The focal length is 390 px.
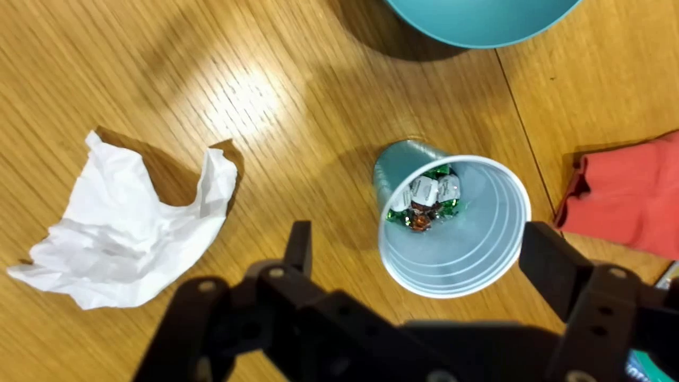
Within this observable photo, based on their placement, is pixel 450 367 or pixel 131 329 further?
pixel 131 329

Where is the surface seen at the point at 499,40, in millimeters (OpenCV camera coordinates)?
(104, -101, 260)

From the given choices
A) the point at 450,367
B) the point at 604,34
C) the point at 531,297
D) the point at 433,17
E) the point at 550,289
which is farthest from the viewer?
the point at 531,297

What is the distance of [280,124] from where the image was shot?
33.5 cm

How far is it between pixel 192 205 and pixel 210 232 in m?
0.027

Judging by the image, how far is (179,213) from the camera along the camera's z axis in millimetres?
325

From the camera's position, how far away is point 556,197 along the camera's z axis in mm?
392

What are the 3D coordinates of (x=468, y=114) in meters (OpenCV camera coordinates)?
(0.112, -0.069, 0.348)

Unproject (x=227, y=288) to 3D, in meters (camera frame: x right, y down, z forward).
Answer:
(-0.032, 0.027, 0.108)

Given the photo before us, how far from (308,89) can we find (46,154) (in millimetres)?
226

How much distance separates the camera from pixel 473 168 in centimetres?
30.4

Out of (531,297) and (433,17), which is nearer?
(433,17)

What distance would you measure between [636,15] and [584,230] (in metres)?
0.200

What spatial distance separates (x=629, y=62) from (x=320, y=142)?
0.288 meters

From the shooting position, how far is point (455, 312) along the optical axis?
0.428m

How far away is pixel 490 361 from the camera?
0.276ft

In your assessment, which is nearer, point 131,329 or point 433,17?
point 433,17

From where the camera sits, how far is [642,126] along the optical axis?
37.6cm

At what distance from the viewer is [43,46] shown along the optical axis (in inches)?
11.81

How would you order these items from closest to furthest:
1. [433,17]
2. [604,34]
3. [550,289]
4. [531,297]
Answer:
1. [550,289]
2. [433,17]
3. [604,34]
4. [531,297]

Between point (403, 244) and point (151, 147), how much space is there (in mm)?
230

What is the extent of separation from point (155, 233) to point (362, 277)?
19.7cm

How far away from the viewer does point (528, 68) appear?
33.8cm
